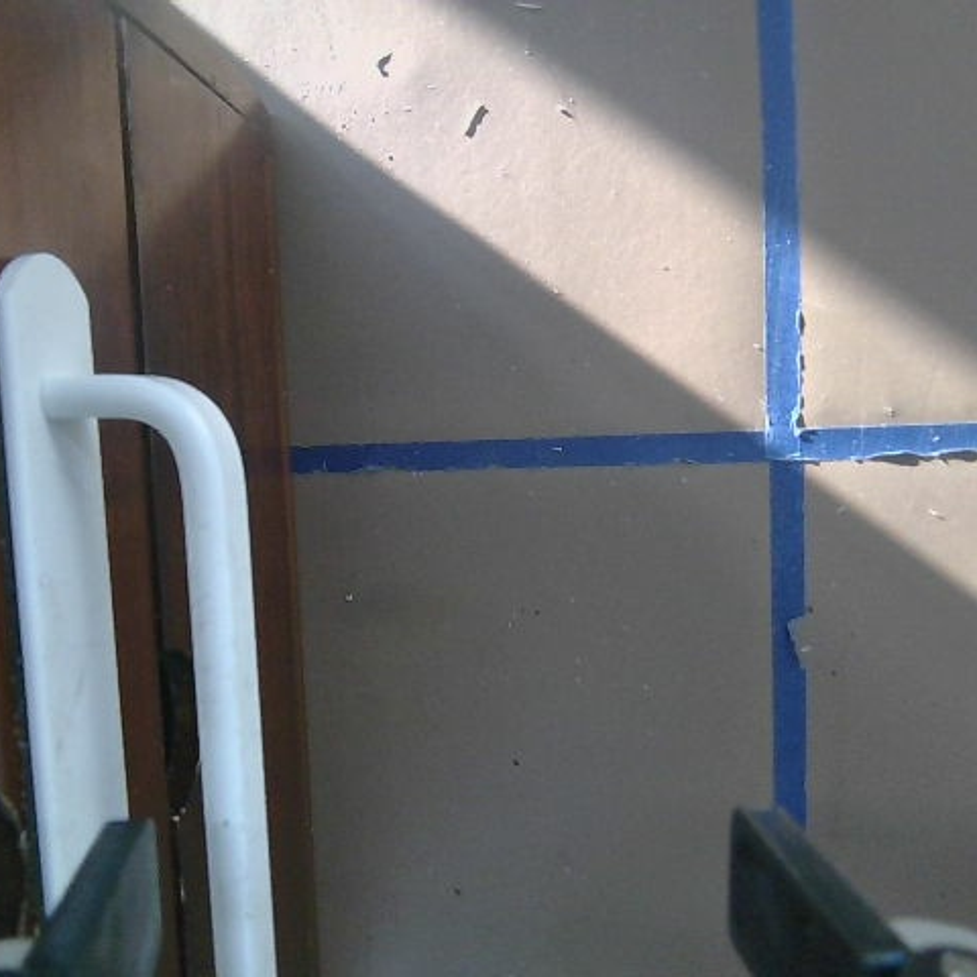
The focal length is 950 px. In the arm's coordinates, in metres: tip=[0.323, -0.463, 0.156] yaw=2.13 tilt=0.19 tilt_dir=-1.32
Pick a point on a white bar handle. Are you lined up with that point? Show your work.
White bar handle: pixel (51, 395)
Where the gripper would land: (495, 640)
Error right in the image ~ -0.060 m
Error up in the image ~ 0.075 m
Image right, in the arm's axes = (cos(yaw), sin(yaw)) = (cos(2.13), sin(2.13)) = (-0.531, 0.848)
Image up, in the arm's axes = (-sin(yaw), cos(yaw)) = (-0.848, -0.531)
Move = error right * image right + error up * image up = -0.060 * (-0.531, 0.848) + 0.075 * (-0.848, -0.531) = (-0.032, -0.091) m
Target = tip + move = (0.323, -0.463) + (-0.032, -0.091) = (0.291, -0.554) m
Distance to move = sqrt((-0.032)**2 + (-0.091)**2) = 0.096 m
Lined up (within 0.02 m)? 0.096 >= 0.02, so no
